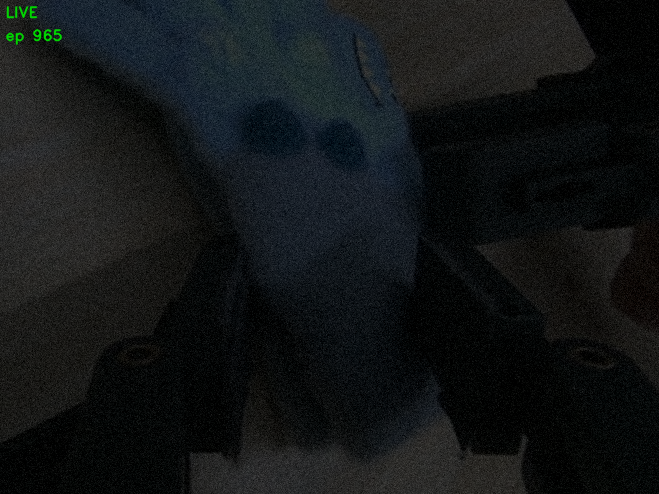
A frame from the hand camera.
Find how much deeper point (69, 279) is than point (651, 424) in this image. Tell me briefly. Roughly 1.3 in.
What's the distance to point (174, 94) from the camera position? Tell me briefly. Roughly 3.2 in.
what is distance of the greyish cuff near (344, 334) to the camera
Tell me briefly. About 3.3 in from the camera.
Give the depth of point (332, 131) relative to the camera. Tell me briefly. Estimated at 3.7 in.
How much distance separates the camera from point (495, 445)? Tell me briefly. Depth: 2.9 in.
